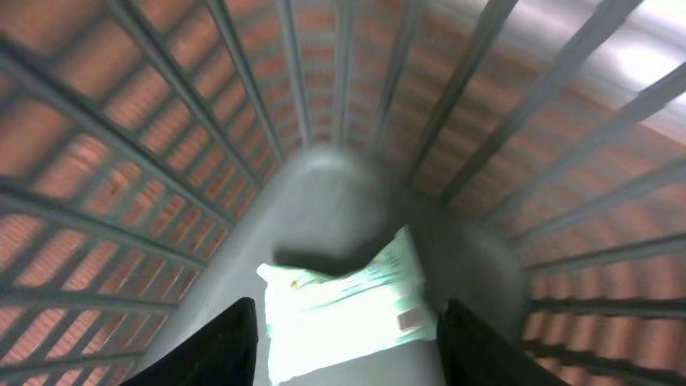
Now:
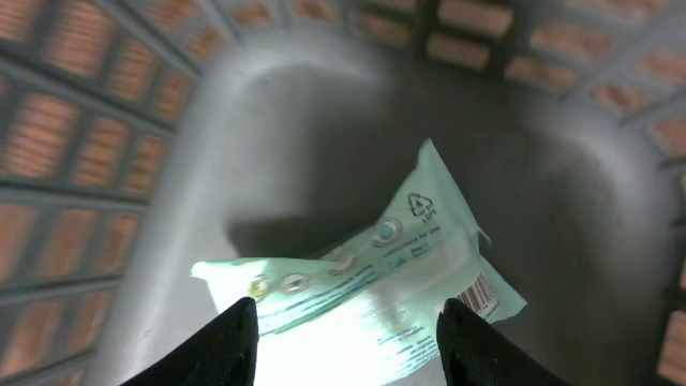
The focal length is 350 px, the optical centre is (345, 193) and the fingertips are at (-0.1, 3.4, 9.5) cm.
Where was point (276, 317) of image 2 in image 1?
[303, 302]
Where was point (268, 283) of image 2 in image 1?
[302, 283]
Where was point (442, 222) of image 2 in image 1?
[402, 270]
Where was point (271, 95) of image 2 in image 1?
[320, 182]
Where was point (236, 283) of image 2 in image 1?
[284, 280]
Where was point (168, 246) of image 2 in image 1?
[236, 256]
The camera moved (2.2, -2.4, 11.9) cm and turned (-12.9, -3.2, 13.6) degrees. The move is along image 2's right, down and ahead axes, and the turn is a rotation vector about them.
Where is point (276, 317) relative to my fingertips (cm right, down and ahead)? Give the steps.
In image 1: (303, 302)
Lens distortion: small
Corrected for the turn = (303, 302) rotated by (12.9, 3.2, -13.6) degrees = (340, 225)
Disparity in y = 225 - 317 = -92 px
Pixels from centre = 225 - 193 = 32 px
Depth = (focal length · move down - pixels from centre · move ahead) / disparity = (350 · (-2.4) - 32 · 11.9) / (-92) = (-840 - 380.8) / (-92) = -1220.8 / (-92) = 13.3 cm
Right of the camera = (x - centre x) · depth / focal length = (276 - 345) · 13.3 / 350 = -2.6 cm
Down from the camera = (y - centre y) · depth / focal length = (317 - 193) · 13.3 / 350 = 4.7 cm
From the fingertips = (right, down, depth) - fingertips = (-2.6, 4.7, 13.3) - (-0.1, 3.4, 9.5) = (-2.5, 1.3, 3.8) cm
Would the fingertips close on that exact spot? no
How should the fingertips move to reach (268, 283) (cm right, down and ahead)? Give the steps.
In image 1: (302, 283)
Lens distortion: small
Corrected for the turn = (302, 283) rotated by (12.9, 3.2, -13.6) degrees = (335, 208)
Disparity in y = 208 - 283 = -75 px
Pixels from centre = 208 - 193 = 15 px
Depth = (focal length · move down - pixels from centre · move ahead) / disparity = (350 · (-2.4) - 15 · 11.9) / (-75) = (-840 - 178.5) / (-75) = -1018.5 / (-75) = 13.6 cm
Right of the camera = (x - centre x) · depth / focal length = (268 - 345) · 13.6 / 350 = -3.0 cm
Down from the camera = (y - centre y) · depth / focal length = (283 - 193) · 13.6 / 350 = 3.5 cm
From the fingertips = (right, down, depth) - fingertips = (-3.0, 3.5, 13.6) - (-0.1, 3.4, 9.5) = (-2.9, 0.1, 4.1) cm
Would the fingertips close on that exact spot? no
